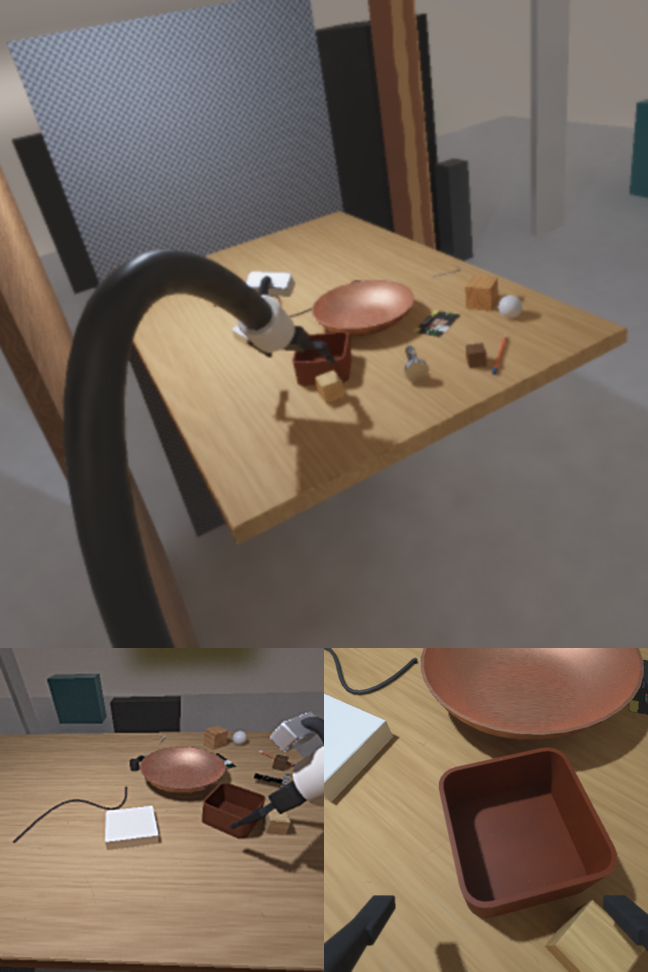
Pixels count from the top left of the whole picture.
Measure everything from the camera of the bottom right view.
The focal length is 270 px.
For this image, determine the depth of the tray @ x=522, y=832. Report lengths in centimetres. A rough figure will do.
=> 20
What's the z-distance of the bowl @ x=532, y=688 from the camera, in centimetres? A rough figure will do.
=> 27
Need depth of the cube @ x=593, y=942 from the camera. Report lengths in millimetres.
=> 138
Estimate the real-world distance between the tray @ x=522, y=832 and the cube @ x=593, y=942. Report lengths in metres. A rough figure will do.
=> 0.08
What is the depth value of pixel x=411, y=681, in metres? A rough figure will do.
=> 0.29
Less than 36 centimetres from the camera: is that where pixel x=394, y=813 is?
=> yep
